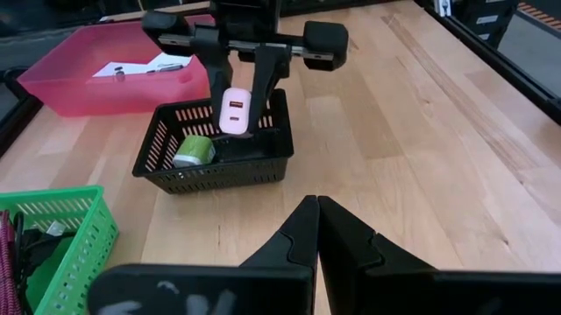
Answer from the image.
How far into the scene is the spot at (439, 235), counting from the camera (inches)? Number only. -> 9.8
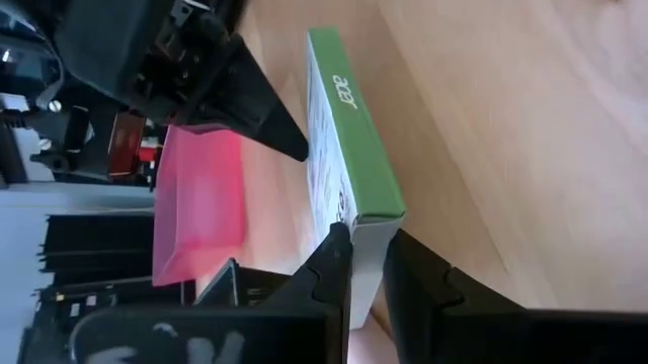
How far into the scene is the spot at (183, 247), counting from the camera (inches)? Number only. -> 12.2
